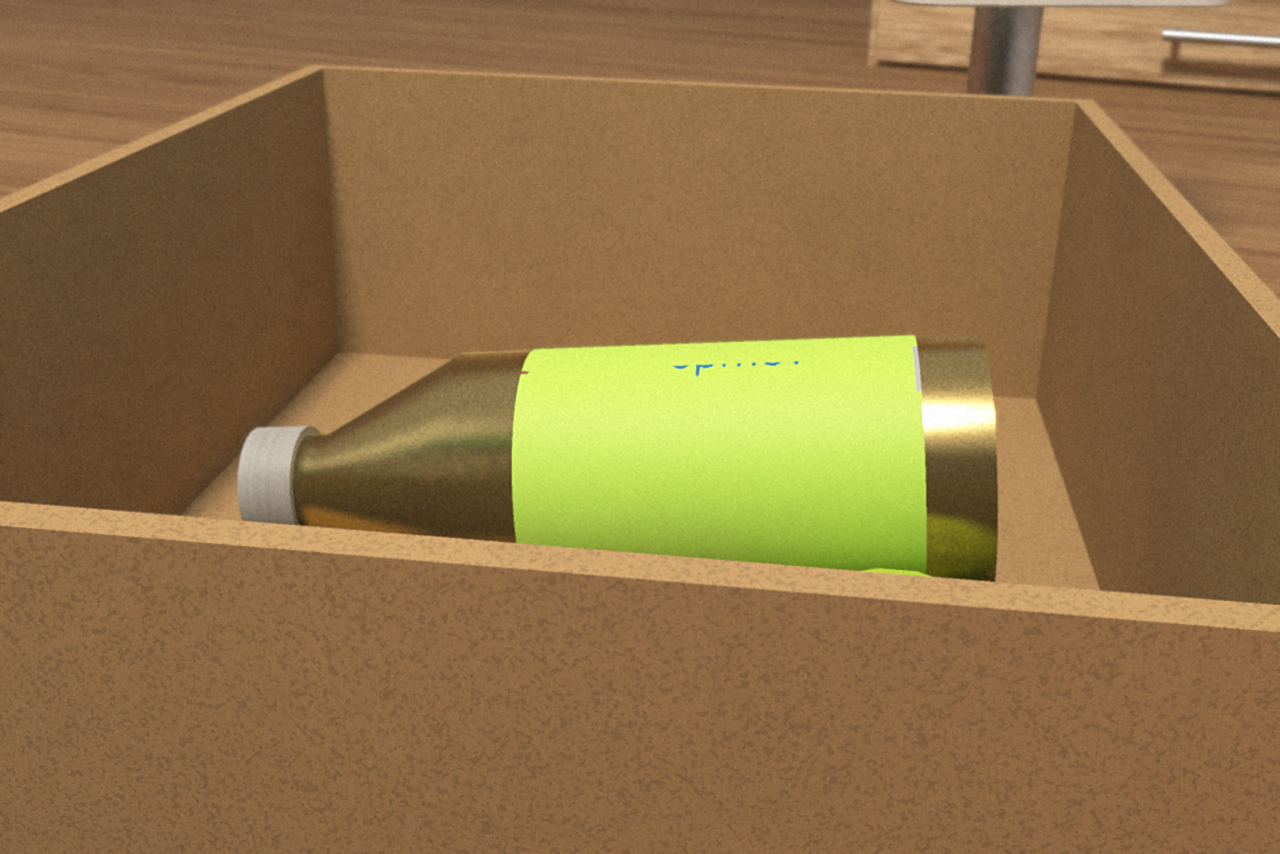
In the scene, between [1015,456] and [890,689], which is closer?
[890,689]

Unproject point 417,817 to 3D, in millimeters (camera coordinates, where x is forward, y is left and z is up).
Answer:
(206, 31, -55)

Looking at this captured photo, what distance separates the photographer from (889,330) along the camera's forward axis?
1.893 ft

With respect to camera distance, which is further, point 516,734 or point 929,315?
point 929,315

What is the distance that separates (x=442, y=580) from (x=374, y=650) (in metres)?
0.015

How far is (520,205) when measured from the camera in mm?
578

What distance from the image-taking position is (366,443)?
342 millimetres

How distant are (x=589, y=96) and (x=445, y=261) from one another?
90 mm

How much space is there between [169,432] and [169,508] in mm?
24

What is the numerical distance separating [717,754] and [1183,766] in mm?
60

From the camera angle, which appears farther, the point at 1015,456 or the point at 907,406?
the point at 1015,456

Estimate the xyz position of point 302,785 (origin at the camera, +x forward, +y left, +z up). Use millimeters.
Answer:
(206, 48, -51)

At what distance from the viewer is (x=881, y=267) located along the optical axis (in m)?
0.568

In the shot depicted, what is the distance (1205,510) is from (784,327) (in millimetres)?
271

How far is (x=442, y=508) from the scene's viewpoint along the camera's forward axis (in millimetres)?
326

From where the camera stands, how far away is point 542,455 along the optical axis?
323 millimetres

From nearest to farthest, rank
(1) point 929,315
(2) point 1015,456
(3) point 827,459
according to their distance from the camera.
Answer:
1. (3) point 827,459
2. (2) point 1015,456
3. (1) point 929,315

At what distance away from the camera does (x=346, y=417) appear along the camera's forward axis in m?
0.545

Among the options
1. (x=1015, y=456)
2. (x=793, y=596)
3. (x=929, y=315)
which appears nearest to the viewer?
(x=793, y=596)

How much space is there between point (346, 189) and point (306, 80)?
5.0cm

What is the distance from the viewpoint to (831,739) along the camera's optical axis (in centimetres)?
19.2

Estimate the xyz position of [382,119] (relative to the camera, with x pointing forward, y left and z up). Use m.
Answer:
(0.572, 0.101, 0.121)

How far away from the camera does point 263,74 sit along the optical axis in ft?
4.239
